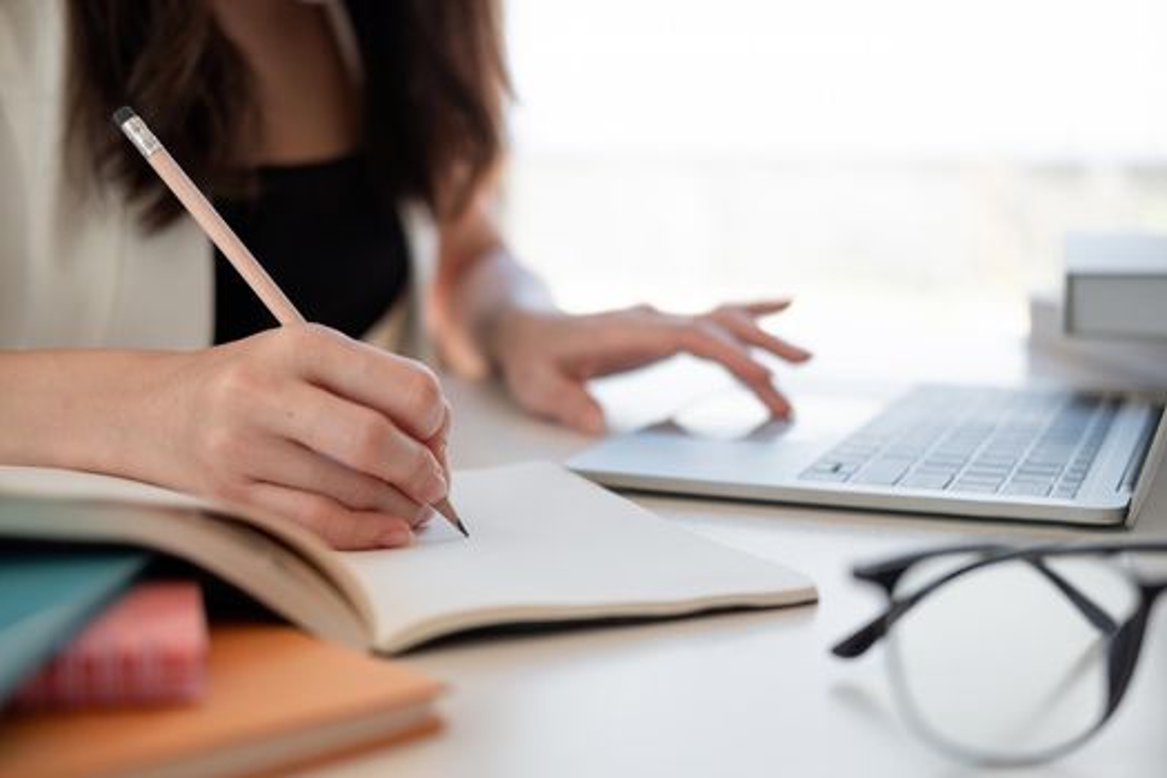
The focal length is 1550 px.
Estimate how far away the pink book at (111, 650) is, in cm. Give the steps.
Edge pixels: (18, 689), (205, 680)
True size ≈ 5.1 cm
Size in pixels = √((205 − 18)² + (689 − 680)²) = 187 px
Depth = focal length × true size ÷ size in pixels = 1550 × 5.1 ÷ 187 = 42.3 cm
